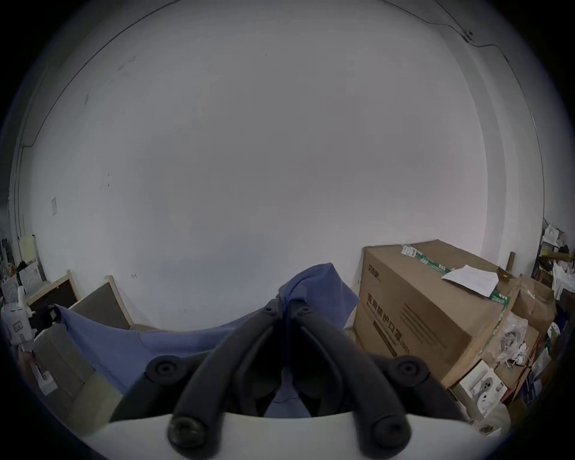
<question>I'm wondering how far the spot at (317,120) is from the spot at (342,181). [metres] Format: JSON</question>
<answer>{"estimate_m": 0.274}</answer>
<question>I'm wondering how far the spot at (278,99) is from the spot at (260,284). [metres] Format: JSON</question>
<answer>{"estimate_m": 0.802}</answer>
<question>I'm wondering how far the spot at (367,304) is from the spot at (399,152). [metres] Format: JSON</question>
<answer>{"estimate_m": 0.721}</answer>
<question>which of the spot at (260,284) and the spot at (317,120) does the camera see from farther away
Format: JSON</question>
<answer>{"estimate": "spot at (260,284)"}</answer>
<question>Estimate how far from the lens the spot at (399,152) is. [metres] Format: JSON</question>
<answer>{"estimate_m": 0.624}</answer>
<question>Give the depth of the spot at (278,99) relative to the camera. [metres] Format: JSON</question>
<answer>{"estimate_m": 0.559}</answer>
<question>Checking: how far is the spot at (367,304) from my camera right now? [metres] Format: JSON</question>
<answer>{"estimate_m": 0.682}</answer>
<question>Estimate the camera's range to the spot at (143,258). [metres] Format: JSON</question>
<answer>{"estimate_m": 0.676}</answer>
